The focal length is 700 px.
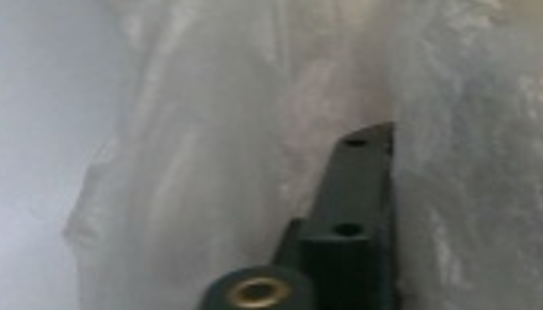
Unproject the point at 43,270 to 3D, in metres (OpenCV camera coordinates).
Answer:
(-0.053, 0.027, 0.182)

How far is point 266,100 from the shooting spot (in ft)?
0.389

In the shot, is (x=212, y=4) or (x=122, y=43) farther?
(x=122, y=43)

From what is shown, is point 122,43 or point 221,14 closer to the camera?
point 221,14

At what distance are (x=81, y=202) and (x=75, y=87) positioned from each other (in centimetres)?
3.9

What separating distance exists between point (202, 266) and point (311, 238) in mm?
40

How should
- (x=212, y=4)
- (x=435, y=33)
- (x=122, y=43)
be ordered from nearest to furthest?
(x=435, y=33) → (x=212, y=4) → (x=122, y=43)

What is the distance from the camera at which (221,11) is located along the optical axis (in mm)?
115

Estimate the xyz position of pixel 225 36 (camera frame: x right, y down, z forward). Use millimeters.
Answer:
(-7, -19, 116)

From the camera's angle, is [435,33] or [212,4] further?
[212,4]

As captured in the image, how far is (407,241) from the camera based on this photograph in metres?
0.087

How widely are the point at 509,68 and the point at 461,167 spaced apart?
1.4cm

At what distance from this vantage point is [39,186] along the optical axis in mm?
194

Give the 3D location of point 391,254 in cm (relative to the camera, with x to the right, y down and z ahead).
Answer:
(1.5, 1.2, 8.4)

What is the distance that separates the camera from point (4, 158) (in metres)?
0.201

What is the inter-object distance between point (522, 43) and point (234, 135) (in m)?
0.050

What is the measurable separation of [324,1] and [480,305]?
6.2cm

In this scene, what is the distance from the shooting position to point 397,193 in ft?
0.288

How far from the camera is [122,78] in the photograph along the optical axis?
0.209 metres

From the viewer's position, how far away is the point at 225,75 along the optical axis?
11.5cm

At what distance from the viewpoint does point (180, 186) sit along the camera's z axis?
0.367 ft

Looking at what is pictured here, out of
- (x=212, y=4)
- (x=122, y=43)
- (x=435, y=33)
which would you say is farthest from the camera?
(x=122, y=43)

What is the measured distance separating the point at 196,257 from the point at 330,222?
3.9 centimetres
